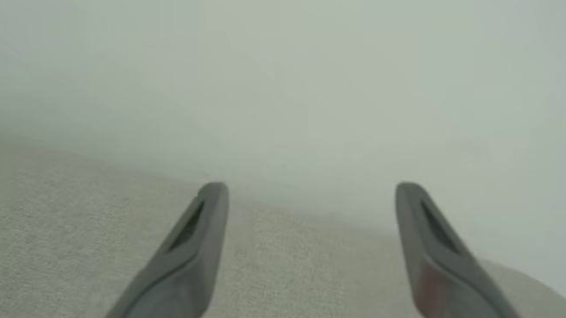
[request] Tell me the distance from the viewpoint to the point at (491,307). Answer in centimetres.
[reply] about 6.8 centimetres
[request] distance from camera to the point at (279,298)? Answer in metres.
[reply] about 0.315 metres
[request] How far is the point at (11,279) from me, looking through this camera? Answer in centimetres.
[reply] about 27.9 centimetres
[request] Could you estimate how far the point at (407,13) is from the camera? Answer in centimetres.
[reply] about 49.2 centimetres
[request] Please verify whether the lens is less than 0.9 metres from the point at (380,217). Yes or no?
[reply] yes
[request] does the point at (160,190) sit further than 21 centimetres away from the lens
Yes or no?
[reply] yes
